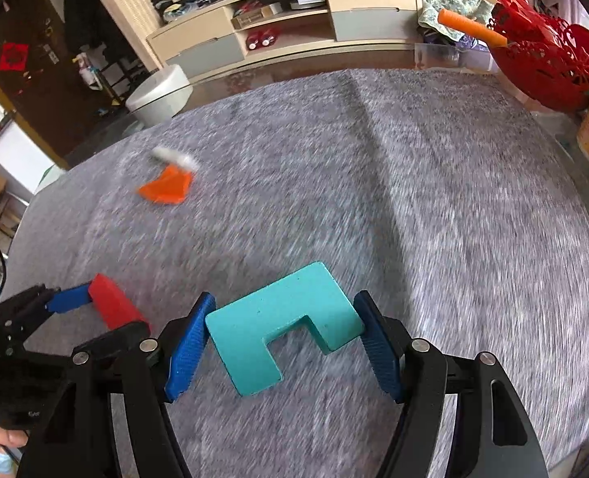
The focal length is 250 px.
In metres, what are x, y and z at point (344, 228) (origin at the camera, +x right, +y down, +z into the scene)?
(0.031, -0.006, 0.153)

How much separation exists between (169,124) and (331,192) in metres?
0.252

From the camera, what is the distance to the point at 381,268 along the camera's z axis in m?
0.135

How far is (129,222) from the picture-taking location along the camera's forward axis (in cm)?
20.7

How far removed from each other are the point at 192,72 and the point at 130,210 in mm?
1411

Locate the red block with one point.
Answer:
(114, 302)

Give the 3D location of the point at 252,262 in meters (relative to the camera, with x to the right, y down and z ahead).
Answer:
(-0.026, 0.015, 0.156)

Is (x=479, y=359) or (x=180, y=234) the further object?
(x=180, y=234)

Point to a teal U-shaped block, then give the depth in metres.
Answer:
[279, 324], 0.099 metres

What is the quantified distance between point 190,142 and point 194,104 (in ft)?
0.367

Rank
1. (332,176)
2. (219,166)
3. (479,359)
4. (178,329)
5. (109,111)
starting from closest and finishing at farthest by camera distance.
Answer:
1. (479,359)
2. (178,329)
3. (332,176)
4. (219,166)
5. (109,111)

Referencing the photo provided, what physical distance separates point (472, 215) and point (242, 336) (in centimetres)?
15.3

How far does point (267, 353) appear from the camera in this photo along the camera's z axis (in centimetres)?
9.3

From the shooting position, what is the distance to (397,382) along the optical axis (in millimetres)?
65

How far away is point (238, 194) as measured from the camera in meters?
0.187

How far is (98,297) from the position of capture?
0.145 meters

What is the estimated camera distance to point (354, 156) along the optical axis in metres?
0.177

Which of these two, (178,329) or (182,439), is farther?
(182,439)

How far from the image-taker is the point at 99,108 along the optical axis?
5.255 feet
